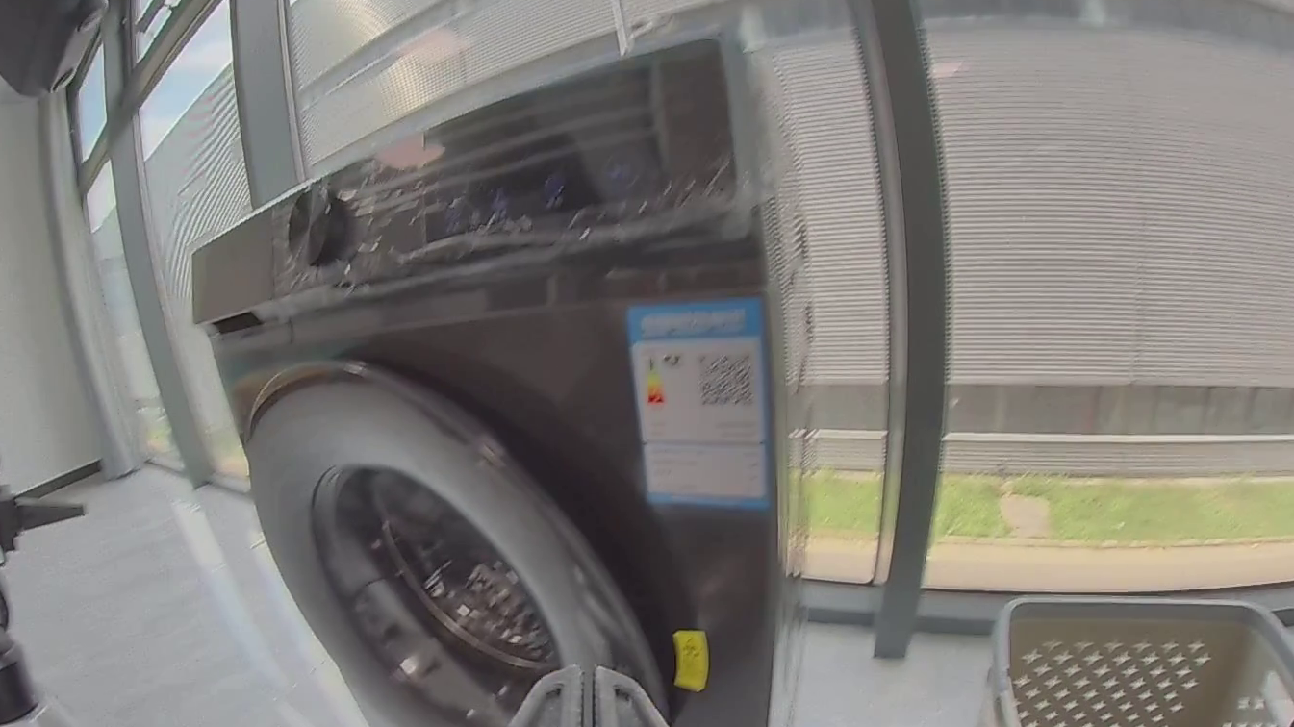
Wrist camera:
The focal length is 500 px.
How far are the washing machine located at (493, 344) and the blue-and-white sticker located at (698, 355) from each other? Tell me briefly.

They're about 121 mm apart.

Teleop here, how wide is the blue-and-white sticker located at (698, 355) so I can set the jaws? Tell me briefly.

64 mm, roughly.

